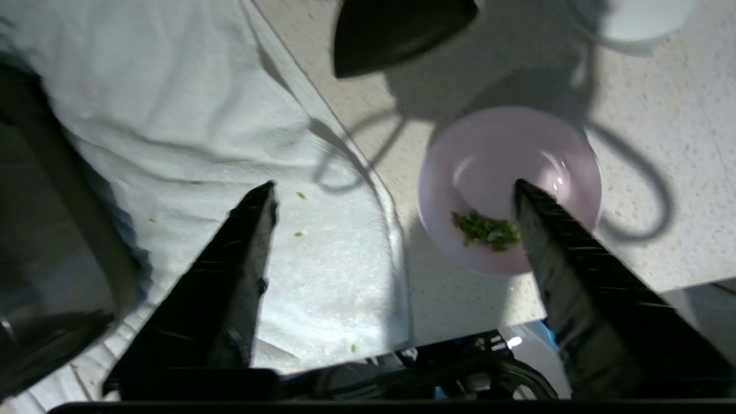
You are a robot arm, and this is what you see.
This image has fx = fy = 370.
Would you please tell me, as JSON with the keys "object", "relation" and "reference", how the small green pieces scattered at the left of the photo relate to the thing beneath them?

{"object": "small green pieces", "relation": "on", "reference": "white cloth"}

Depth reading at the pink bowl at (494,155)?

Approx. 27.8 centimetres.

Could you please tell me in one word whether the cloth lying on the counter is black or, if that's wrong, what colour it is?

White

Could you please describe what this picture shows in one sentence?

From between two dark gripper fingers, the picture looks down on a speckled light countertop with a pale pink bowl holding some chopped green bits, a white cloth to its left, and a few partly visible objects around the edges.

